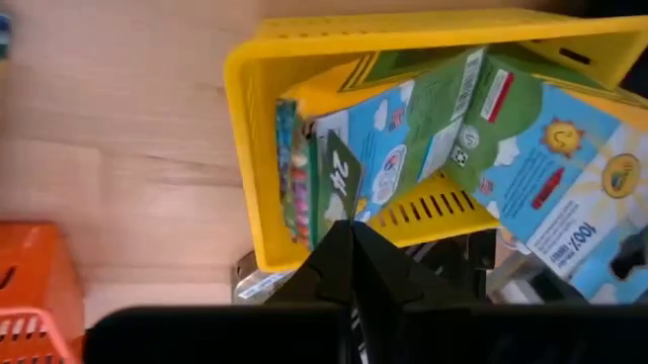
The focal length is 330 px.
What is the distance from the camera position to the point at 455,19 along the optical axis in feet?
0.40

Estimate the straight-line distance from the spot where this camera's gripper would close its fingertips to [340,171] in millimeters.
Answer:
23

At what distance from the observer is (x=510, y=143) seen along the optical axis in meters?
0.14

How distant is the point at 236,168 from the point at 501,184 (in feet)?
0.44

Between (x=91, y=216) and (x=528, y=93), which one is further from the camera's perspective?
(x=91, y=216)

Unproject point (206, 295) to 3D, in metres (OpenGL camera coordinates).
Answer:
(-0.094, -0.093, -0.263)

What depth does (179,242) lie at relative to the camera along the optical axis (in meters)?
0.21

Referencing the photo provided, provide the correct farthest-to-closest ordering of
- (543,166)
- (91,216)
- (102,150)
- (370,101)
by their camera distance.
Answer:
(91,216) → (102,150) → (543,166) → (370,101)

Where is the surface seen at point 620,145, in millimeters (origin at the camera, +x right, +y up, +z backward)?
(104, 12, -114)

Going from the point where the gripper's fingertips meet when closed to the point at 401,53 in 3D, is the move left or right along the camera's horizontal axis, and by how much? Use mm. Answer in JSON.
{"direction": "right", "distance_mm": 20}

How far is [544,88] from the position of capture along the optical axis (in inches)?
4.88

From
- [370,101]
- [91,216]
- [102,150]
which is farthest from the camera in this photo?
[91,216]

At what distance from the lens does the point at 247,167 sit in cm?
11.5

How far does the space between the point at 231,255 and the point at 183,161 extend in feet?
0.30

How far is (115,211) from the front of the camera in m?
0.18

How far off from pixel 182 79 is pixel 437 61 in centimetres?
10.6

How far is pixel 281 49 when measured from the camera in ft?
0.29

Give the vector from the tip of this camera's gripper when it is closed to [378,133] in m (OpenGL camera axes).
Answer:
(0.010, 0.036, -0.014)

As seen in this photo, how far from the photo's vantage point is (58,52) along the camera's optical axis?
12.3cm

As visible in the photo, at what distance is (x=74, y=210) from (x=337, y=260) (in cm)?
16.9

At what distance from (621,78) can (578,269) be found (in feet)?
0.27

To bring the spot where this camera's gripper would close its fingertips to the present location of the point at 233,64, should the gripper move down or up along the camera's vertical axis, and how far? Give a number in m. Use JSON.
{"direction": "up", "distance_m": 0.050}

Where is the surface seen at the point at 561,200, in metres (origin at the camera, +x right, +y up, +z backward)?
(0.097, -0.008, -0.133)

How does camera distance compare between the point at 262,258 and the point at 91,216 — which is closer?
the point at 262,258

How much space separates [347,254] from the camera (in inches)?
3.13

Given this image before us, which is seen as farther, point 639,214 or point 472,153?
point 472,153

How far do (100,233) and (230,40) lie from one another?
0.455 feet
